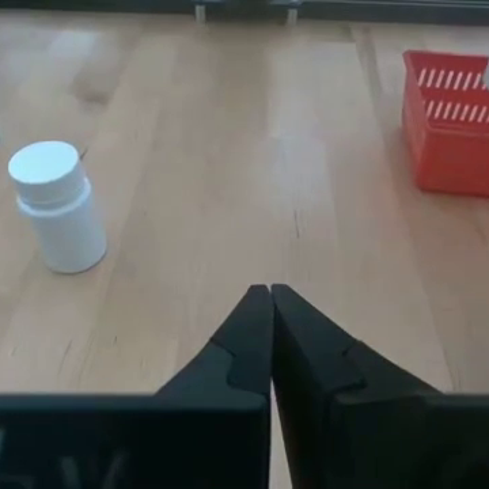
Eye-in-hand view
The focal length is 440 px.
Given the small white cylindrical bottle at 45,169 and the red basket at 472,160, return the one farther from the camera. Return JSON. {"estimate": "red basket"}
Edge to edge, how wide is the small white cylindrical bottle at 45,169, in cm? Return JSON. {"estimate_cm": 3.6}
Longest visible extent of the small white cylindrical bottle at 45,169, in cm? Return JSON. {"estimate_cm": 7.7}
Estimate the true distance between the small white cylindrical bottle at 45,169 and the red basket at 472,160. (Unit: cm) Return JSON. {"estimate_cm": 26.2}
